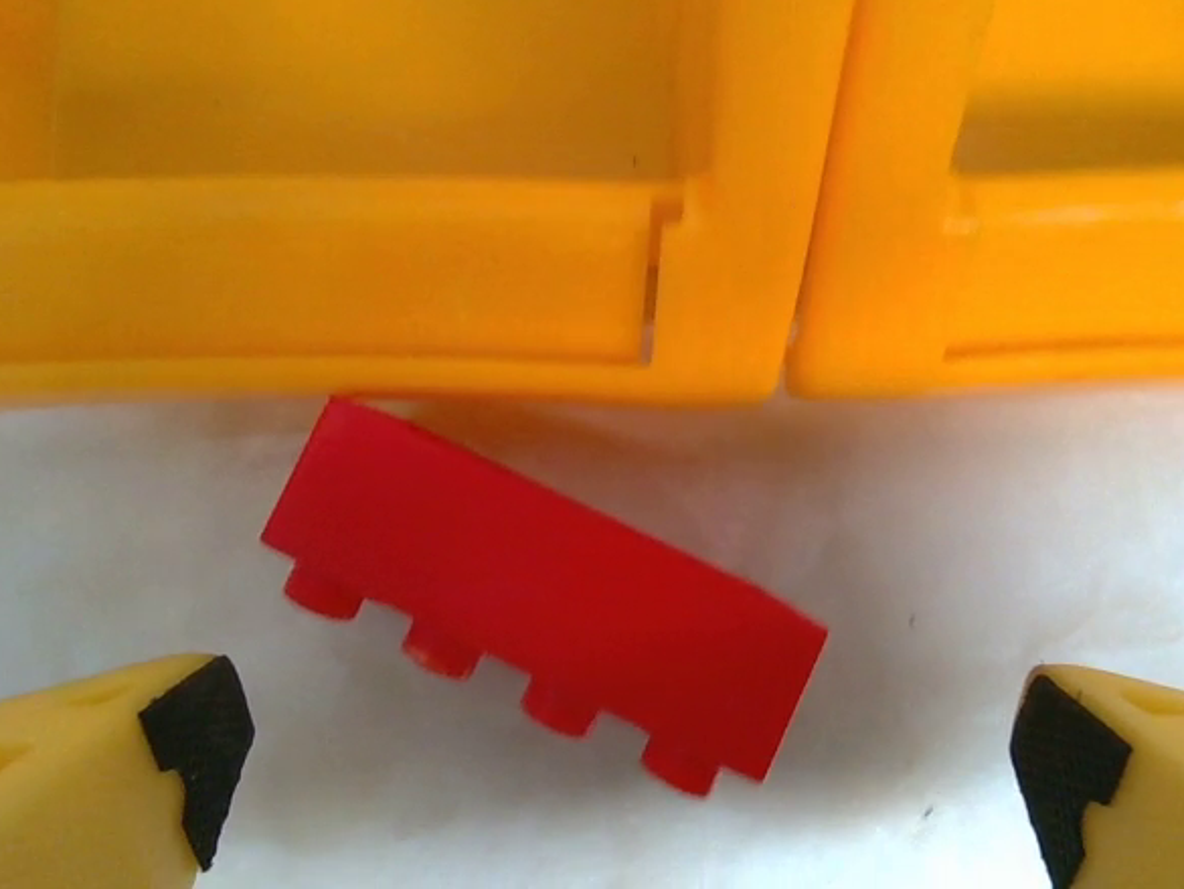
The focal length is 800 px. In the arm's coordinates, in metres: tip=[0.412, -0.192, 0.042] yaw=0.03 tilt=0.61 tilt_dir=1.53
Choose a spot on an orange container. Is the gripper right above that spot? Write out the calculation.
Orange container: pixel (351, 292)
Spot straight below the gripper: (625, 695)
Error right in the image ≈ -0.032 m
Error up in the image ≈ 0.045 m
Image right, in the arm's axes = (cos(yaw), sin(yaw)) = (cos(0.03), sin(0.03)) = (1.000, 0.030)
Image up, in the arm's axes = (-sin(yaw), cos(yaw)) = (-0.030, 1.000)
Move = error right · image right + error up · image up = -0.032 · (1.000, 0.030) + 0.045 · (-0.030, 1.000) = (-0.033, 0.044) m
New position = tip + move = (0.412, -0.192) + (-0.033, 0.044) = (0.379, -0.148) m
Distance to move = √((-0.033)² + 0.044²) = 0.055 m
Lined up (within 0.02 m)? 0.055 ≥ 0.02, so no
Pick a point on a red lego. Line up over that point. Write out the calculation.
Red lego: pixel (533, 606)
Spot straight below the gripper: (625, 695)
Error right in the image ≈ -0.012 m
Error up in the image ≈ 0.010 m
Image right, in the arm's axes = (cos(yaw), sin(yaw)) = (cos(0.03), sin(0.03)) = (1.000, 0.030)
Image up, in the arm's axes = (-sin(yaw), cos(yaw)) = (-0.030, 1.000)
Move = error right · image right + error up · image up = -0.012 · (1.000, 0.030) + 0.010 · (-0.030, 1.000) = (-0.012, 0.010) m
New position = tip + move = (0.412, -0.192) + (-0.012, 0.010) = (0.400, -0.182) m
Distance to move = √((-0.012)² + 0.010²) = 0.016 m
Already lined up (within 0.02 m)? 0.016 < 0.02, so yes
